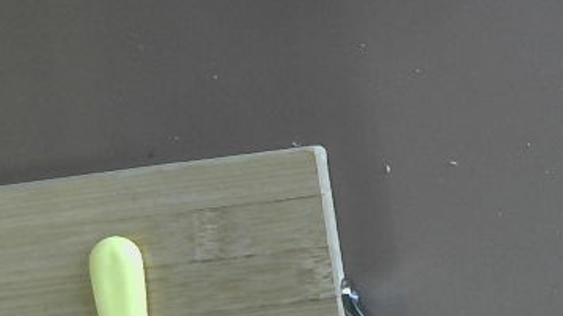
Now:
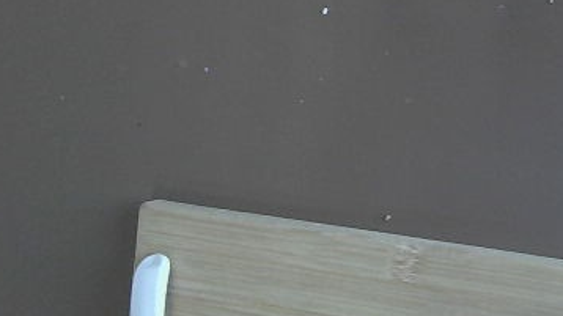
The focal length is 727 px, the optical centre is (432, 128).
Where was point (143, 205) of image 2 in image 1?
out of view
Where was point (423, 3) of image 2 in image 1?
out of view
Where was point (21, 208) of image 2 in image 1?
out of view
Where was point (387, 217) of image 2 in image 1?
out of view
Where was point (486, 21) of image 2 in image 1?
out of view
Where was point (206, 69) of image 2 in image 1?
out of view
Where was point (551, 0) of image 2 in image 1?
out of view
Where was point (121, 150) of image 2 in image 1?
out of view
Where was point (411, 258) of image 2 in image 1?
out of view
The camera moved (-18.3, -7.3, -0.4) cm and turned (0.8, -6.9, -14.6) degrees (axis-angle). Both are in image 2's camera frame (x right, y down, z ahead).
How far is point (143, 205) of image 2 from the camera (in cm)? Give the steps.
In image 1: out of view, so can't triangulate
Depth ~ 37.6 cm
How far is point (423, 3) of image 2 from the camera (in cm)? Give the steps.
In image 1: out of view, so can't triangulate
Depth ~ 36.2 cm
